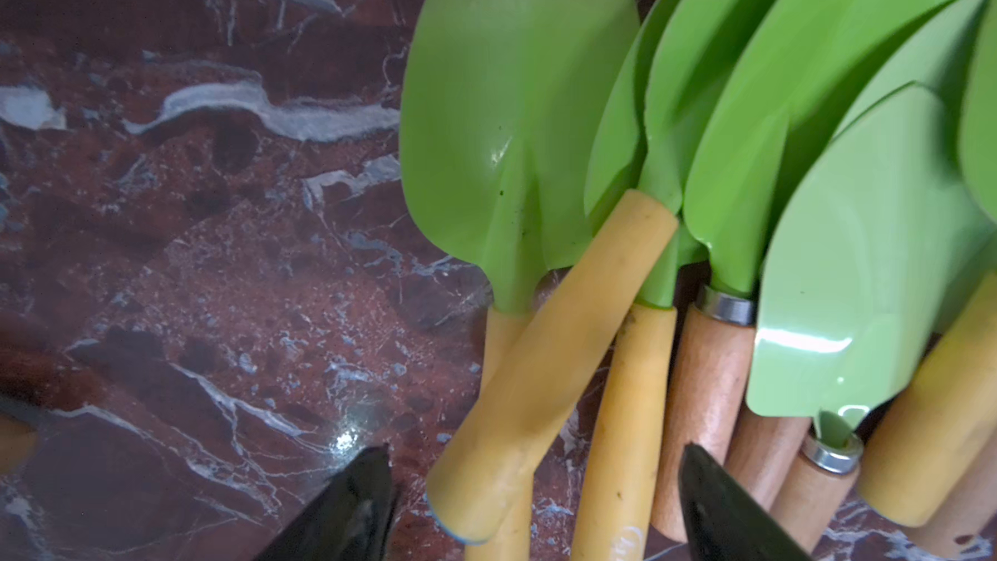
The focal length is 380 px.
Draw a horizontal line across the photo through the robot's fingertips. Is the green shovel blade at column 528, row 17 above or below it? above
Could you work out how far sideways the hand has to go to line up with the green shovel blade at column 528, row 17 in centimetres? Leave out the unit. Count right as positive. -0.1
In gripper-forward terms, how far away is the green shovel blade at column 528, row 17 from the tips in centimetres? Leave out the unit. 5.3
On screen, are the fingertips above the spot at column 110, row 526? yes
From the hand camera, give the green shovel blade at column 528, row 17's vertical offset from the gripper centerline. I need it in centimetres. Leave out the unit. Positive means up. +9.6
